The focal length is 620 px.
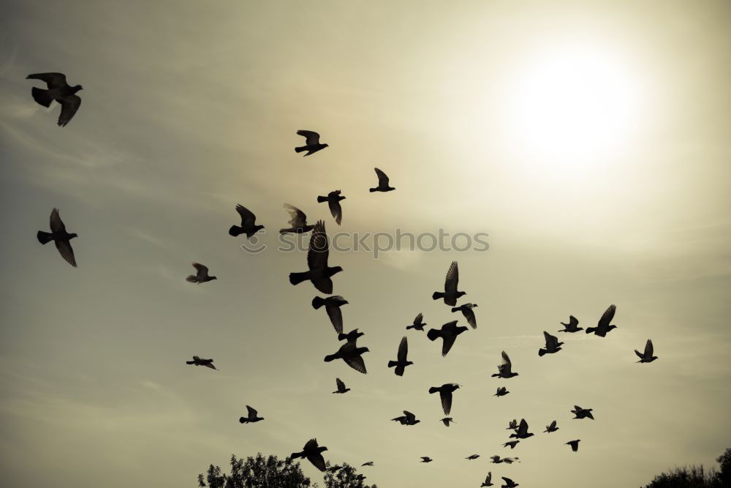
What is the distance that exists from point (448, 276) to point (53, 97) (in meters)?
15.3

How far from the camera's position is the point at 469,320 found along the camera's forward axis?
2588 centimetres

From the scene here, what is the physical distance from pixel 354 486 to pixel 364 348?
141 feet

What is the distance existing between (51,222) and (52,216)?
0.23 meters

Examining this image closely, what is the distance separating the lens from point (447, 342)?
2467 centimetres

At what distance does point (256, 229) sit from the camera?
939 inches

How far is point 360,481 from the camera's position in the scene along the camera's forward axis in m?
61.2

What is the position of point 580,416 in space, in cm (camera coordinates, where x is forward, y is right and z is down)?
(3173, 1104, 885)

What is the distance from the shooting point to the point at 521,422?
32.8m

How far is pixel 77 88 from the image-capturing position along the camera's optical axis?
63.0 feet

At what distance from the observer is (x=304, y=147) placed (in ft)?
82.5

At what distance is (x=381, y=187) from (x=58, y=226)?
13.1 m

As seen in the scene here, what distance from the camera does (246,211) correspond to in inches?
931

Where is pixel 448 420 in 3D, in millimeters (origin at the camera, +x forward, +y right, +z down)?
(31328, 4202, 8922)

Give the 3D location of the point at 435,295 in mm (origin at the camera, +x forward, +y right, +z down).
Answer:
(24547, 2770, 2059)

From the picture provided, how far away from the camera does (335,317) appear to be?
2100 centimetres
